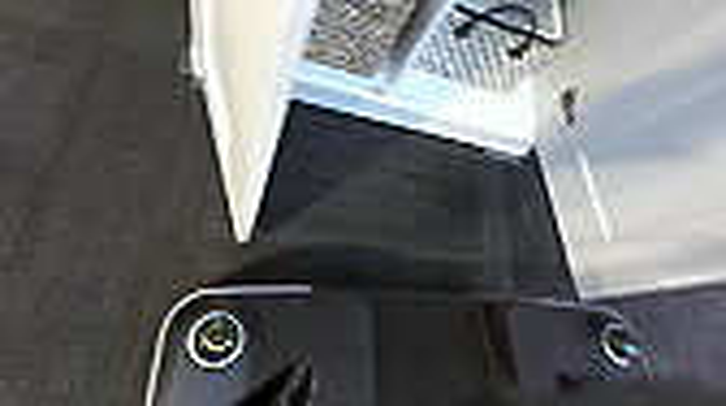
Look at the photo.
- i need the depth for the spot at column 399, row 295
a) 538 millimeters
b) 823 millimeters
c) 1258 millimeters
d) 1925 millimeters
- a) 538 millimeters
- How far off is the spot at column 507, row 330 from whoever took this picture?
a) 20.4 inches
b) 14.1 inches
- a) 20.4 inches
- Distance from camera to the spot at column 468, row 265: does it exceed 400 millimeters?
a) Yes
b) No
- a) Yes
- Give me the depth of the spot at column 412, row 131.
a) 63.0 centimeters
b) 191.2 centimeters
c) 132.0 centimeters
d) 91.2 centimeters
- d) 91.2 centimeters
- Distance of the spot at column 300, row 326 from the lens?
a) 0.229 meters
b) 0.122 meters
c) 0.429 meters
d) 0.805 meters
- c) 0.429 meters
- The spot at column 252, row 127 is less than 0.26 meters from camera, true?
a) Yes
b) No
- b) No
